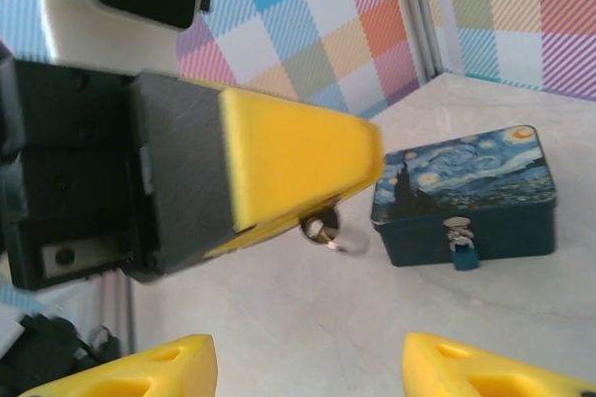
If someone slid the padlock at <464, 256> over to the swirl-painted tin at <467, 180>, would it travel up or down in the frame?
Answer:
Up.
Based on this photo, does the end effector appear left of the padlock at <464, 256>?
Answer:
Yep.
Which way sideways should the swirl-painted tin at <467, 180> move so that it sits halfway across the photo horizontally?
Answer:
Left.
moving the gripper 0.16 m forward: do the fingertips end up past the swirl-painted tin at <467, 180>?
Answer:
Nope.
